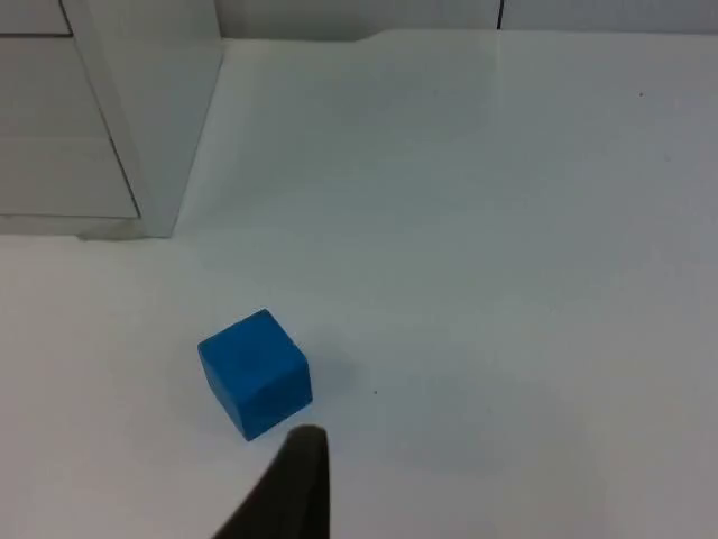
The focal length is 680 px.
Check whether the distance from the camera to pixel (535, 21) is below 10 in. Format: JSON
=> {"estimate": false}
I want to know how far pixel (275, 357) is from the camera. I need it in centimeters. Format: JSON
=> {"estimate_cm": 40.2}
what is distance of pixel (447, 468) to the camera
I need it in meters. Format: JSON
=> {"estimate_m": 0.411}
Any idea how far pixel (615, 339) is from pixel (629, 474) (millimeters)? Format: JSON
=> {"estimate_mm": 98}
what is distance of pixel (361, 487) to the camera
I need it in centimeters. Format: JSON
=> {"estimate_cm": 40.4}
